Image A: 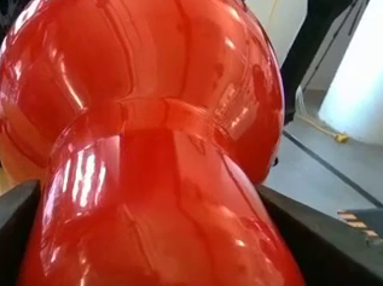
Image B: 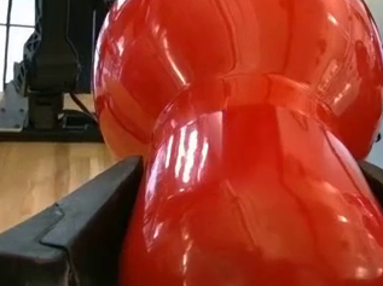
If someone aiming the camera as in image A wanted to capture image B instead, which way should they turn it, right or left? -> Left
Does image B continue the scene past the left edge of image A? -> Yes
